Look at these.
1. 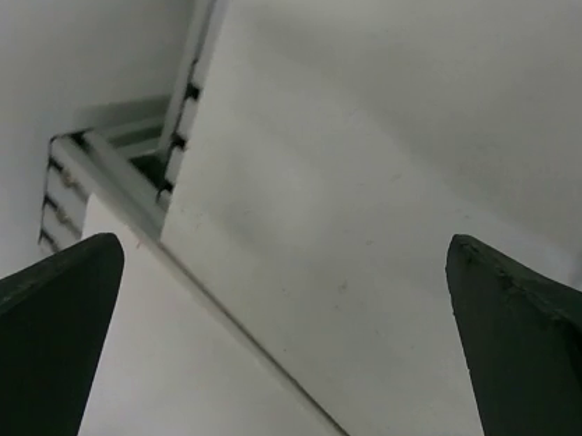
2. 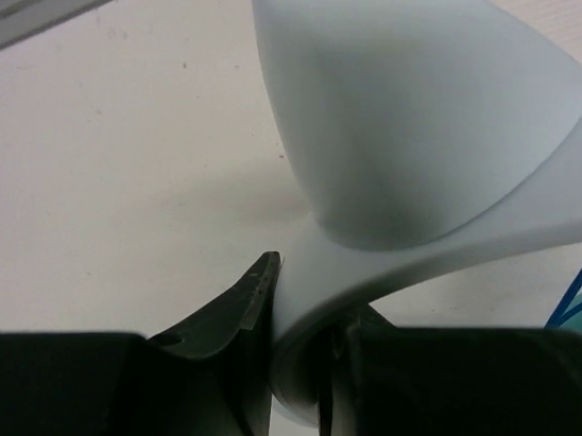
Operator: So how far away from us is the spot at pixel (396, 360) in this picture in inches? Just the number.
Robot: 1.3
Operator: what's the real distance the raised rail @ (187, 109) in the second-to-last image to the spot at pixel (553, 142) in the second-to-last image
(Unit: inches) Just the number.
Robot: 6.6
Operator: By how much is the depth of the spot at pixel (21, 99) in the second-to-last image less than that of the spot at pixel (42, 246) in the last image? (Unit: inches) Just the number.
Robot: 3.5
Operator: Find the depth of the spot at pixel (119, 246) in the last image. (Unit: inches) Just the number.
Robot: 14.1
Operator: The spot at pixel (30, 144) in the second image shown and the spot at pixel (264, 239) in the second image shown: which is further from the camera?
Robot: spot at pixel (30, 144) in the second image shown
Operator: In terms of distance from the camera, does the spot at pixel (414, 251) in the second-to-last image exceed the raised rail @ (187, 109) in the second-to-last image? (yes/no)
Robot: no
